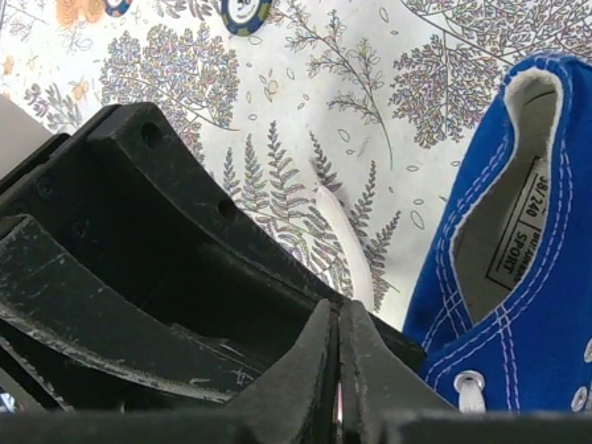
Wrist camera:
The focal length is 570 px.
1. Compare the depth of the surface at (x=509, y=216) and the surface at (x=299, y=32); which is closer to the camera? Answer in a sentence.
The surface at (x=509, y=216) is the nearer one.
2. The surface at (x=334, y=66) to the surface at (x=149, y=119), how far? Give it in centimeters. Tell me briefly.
Just about 14.0 cm.
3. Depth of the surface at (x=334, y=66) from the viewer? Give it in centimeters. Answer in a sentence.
The surface at (x=334, y=66) sits about 29.0 cm away.
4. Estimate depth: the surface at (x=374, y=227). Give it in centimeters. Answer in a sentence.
It's about 27.2 cm away.
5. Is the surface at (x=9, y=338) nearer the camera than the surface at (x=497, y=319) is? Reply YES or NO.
YES
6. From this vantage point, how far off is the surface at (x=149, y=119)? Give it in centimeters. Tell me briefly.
Approximately 17.5 cm.
